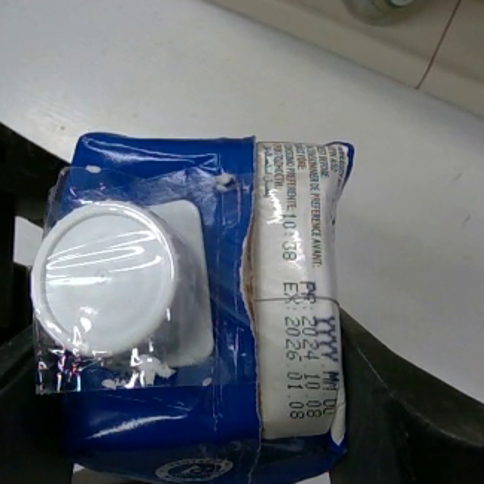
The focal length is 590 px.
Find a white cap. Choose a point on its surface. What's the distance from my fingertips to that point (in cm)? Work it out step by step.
Where the fingertips would meet: at (204, 312), depth ≈ 14.9 cm
White cap: at (104, 264), depth ≈ 10.1 cm
Ahead = object depth - fingertip depth = 10.1 - 14.9 = -4.8 cm
Right of the fingertips ≈ -1.5 cm
Down from the fingertips ≈ -1.4 cm
Straight-line distance = sqrt(ahead^2 + right^2 + down^2) = sqrt((-4.8)^2 + (-1.5)^2 + (-1.4)^2) = 5.2 cm
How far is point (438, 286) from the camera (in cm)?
46.5
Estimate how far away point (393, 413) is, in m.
0.08
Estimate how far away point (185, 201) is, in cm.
11.2
